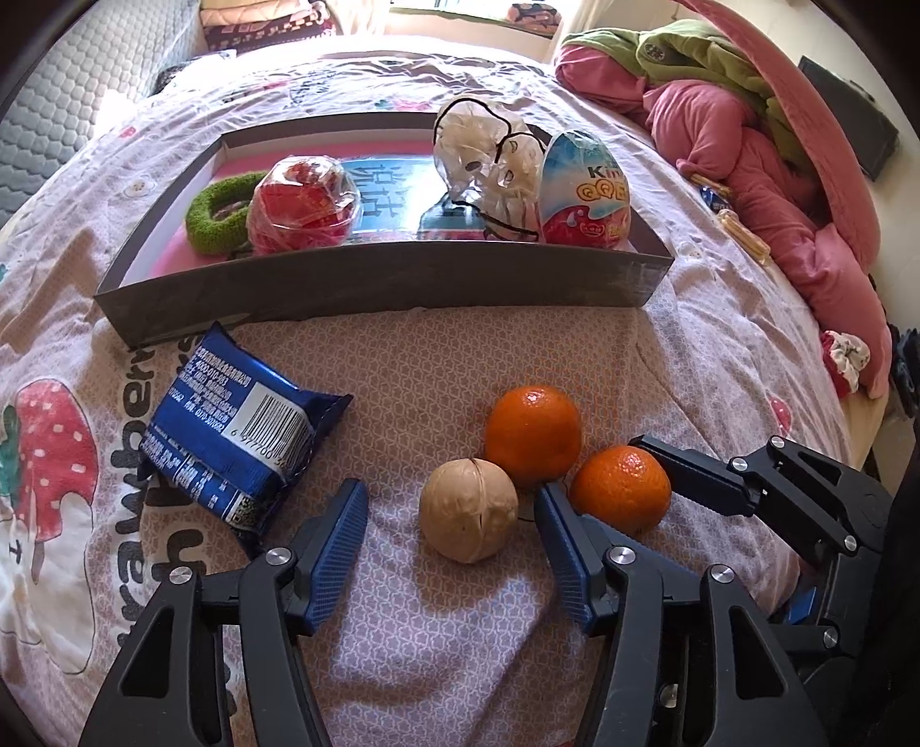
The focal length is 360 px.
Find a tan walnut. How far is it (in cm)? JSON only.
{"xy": [468, 512], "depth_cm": 9.8}
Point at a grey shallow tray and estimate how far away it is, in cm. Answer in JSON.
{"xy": [373, 282], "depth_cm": 13.9}
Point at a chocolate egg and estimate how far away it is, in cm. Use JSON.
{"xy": [583, 190], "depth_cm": 13.2}
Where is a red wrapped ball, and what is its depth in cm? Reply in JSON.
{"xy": [301, 204], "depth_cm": 11.2}
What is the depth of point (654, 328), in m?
0.182
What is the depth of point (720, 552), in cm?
11.9
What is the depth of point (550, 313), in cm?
16.9
